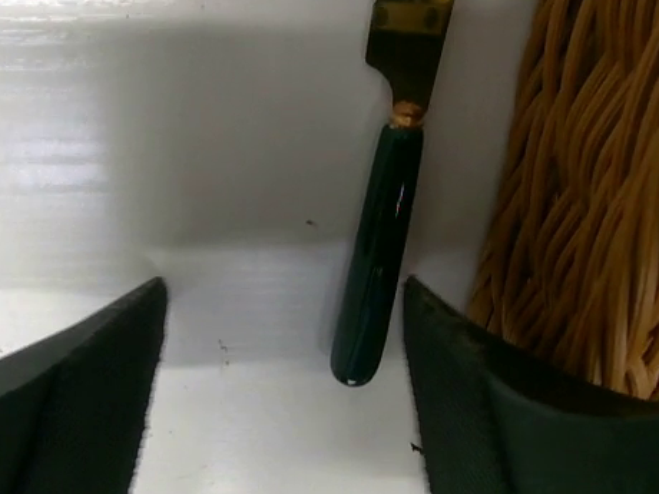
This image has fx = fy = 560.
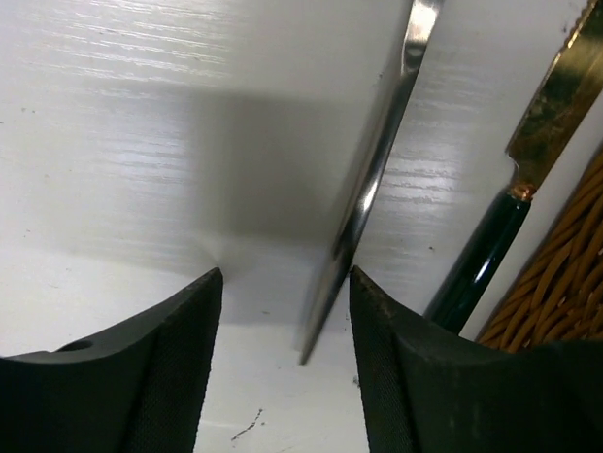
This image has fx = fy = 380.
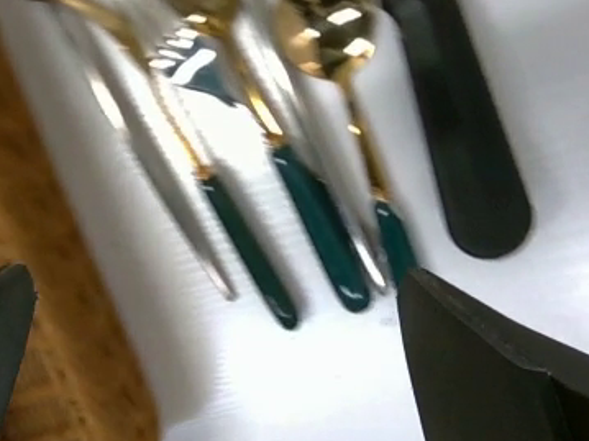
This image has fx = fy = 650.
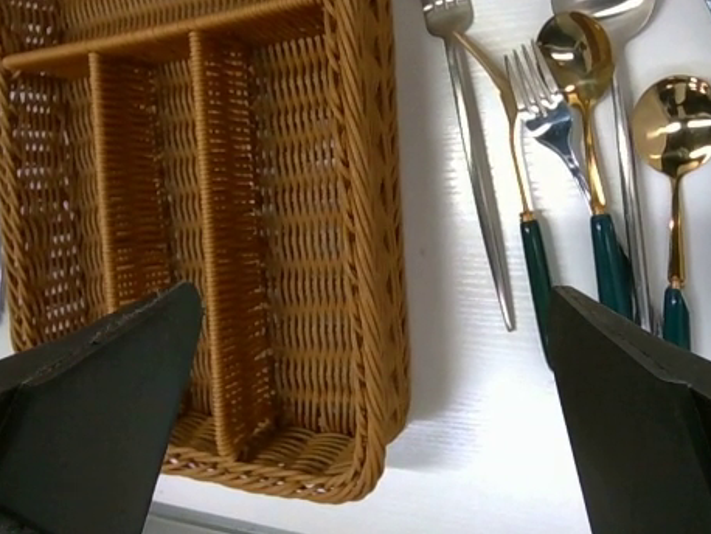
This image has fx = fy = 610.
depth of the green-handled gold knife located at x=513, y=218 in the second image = 13.3 centimetres
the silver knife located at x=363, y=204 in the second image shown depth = 13.2 centimetres
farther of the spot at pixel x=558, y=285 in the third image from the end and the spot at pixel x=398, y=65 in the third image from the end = The spot at pixel x=558, y=285 in the third image from the end
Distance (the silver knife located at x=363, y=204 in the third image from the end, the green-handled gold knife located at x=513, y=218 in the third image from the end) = 5.3 centimetres
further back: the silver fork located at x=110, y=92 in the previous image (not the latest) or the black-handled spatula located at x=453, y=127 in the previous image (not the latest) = The silver fork
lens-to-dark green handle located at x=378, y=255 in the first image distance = 13.9 centimetres
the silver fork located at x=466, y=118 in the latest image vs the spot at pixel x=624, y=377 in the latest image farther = The silver fork located at x=466, y=118 in the latest image
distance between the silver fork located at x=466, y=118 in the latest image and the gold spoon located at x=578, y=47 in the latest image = 7.0 centimetres
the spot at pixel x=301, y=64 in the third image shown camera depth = 27.1 centimetres
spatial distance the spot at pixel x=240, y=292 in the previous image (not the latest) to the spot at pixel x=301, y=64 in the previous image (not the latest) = 11.4 centimetres
